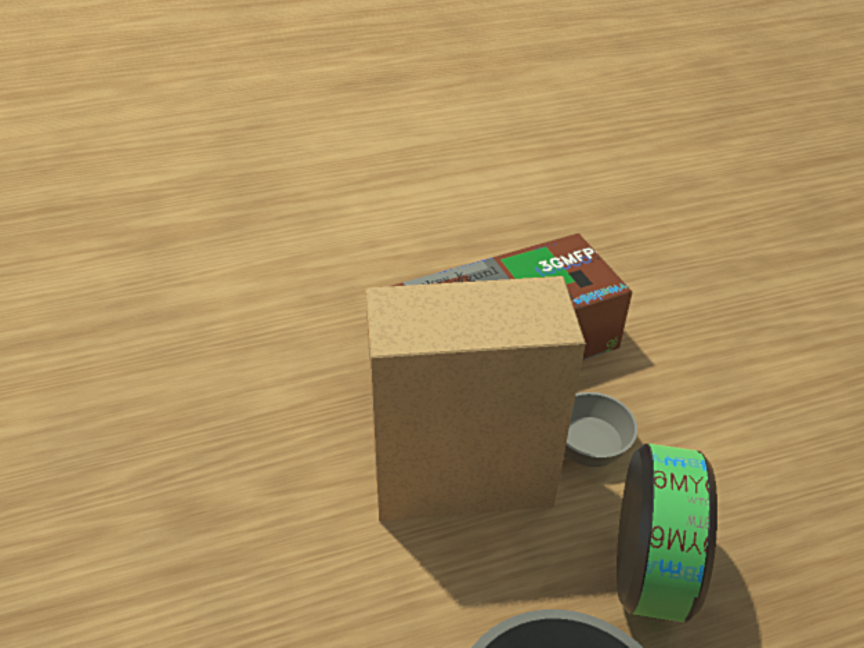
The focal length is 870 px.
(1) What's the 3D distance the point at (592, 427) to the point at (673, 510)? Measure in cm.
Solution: approximately 14.0 centimeters
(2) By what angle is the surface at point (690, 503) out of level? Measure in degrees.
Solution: approximately 15 deg
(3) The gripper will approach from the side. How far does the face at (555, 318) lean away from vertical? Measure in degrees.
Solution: approximately 90 deg
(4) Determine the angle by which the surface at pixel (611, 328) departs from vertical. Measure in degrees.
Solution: approximately 0 deg
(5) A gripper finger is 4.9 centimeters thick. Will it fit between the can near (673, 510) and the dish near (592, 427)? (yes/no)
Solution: no
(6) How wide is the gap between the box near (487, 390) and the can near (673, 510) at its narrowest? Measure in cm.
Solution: approximately 3.6 centimeters
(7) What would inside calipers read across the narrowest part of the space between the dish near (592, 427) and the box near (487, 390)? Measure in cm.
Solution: approximately 0.7 centimeters
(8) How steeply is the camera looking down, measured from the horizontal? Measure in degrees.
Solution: approximately 44 deg
